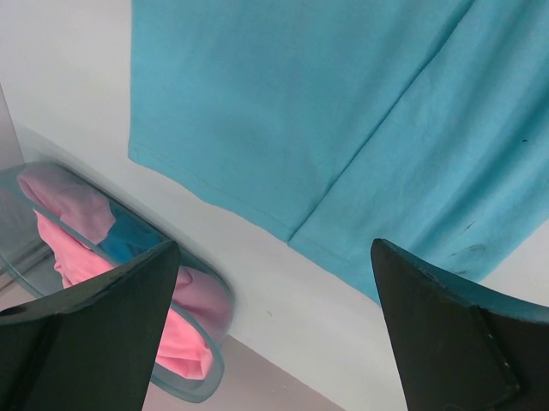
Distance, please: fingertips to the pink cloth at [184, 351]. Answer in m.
Measured from the fingertips, the pink cloth at [184, 351] is 0.308 m away.
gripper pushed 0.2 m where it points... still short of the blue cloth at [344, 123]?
no
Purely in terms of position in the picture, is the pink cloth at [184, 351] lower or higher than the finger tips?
In the picture, the pink cloth at [184, 351] appears lower than the finger tips.
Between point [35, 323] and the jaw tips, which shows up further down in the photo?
Point [35, 323] is further down in the photo.
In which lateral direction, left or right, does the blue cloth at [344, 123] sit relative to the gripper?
With the gripper as reference, the blue cloth at [344, 123] sits to the right.
